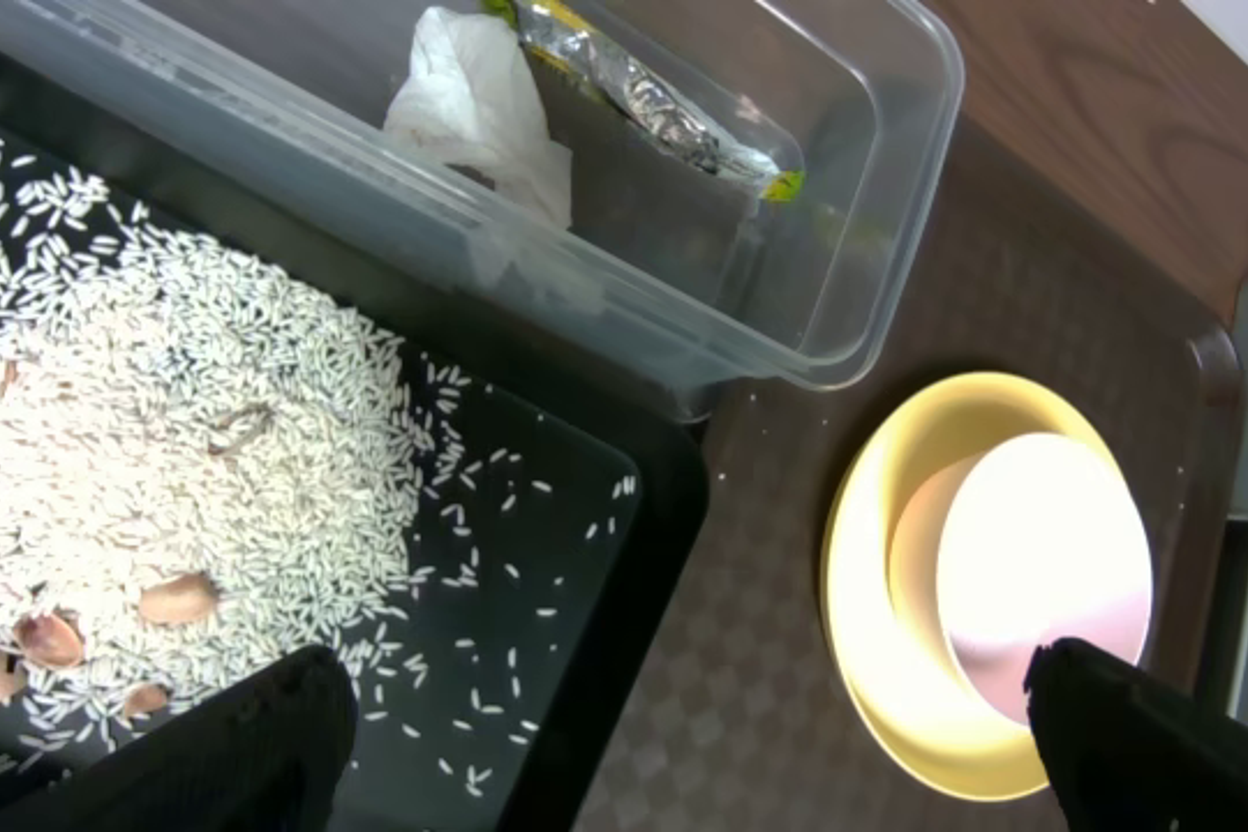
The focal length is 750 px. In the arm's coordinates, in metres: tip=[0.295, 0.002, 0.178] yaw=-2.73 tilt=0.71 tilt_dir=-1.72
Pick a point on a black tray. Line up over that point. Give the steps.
Black tray: pixel (590, 440)
Spot straight below the gripper: (464, 576)
Offset right in the picture ≈ 0.044 m
Offset up in the picture ≈ 0.049 m
Picture right, in the arm's axes = (cos(yaw), sin(yaw)) = (cos(-2.73), sin(-2.73)) = (-0.916, -0.400)
Picture up, in the arm's axes = (-sin(yaw), cos(yaw)) = (0.400, -0.916)
Move = offset right × picture right + offset up × picture up = 0.044 × (-0.916, -0.400) + 0.049 × (0.400, -0.916) = (-0.021, -0.062) m
Goal = tip + move = (0.295, 0.002) + (-0.021, -0.062) = (0.274, -0.060) m
Distance to move = √((-0.021)² + (-0.062)²) = 0.065 m
Lined up before moving (within 0.02 m)? 0.065 ≥ 0.02, so no
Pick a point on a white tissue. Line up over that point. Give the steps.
White tissue: pixel (465, 114)
Spot straight below the gripper: (464, 576)
Offset right in the picture ≈ -0.010 m
Offset up in the picture ≈ 0.154 m
Picture right, in the arm's axes = (cos(yaw), sin(yaw)) = (cos(-2.73), sin(-2.73)) = (-0.916, -0.400)
Picture up, in the arm's axes = (-sin(yaw), cos(yaw)) = (0.400, -0.916)
Move = offset right × picture right + offset up × picture up = -0.010 × (-0.916, -0.400) + 0.154 × (0.400, -0.916) = (0.071, -0.137) m
Goal = tip + move = (0.295, 0.002) + (0.071, -0.137) = (0.366, -0.135) m
Distance to move = √(0.071² + (-0.137)²) = 0.154 m
Lined up before moving (within 0.02 m)? 0.154 ≥ 0.02, so no
